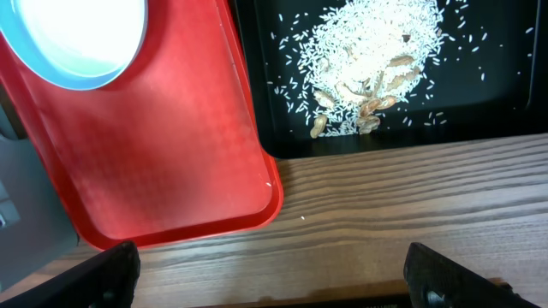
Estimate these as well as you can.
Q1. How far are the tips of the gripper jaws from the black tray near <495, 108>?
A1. Roughly 0.286 meters

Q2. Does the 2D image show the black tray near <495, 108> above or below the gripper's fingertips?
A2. Above

